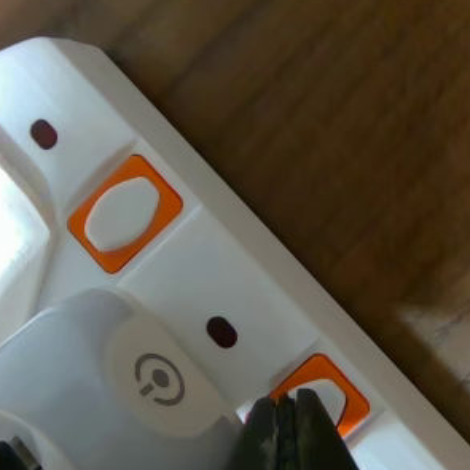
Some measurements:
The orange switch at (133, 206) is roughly 21 millimetres across.
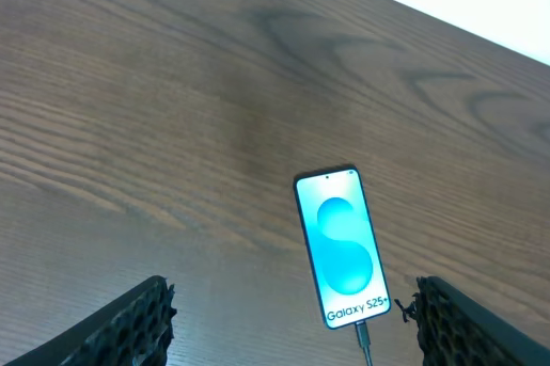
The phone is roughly 72 millimetres across.
